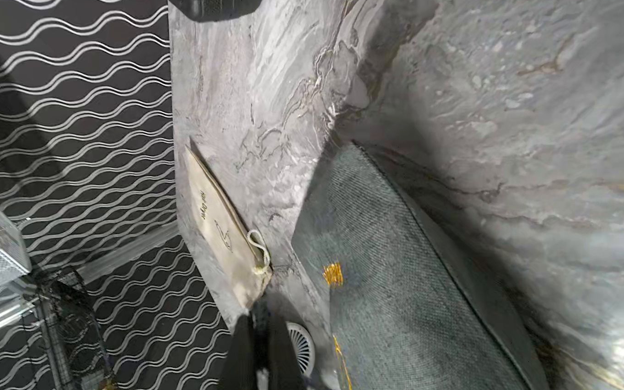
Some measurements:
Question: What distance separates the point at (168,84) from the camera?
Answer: Around 528 millimeters.

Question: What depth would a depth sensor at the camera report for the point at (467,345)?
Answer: About 153 millimeters.

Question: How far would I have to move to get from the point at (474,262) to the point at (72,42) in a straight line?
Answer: Estimated: 521 millimeters.

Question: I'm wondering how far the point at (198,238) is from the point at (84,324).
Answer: Roughly 403 millimeters in a straight line.

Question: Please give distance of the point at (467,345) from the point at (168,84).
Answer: approx 565 millimeters

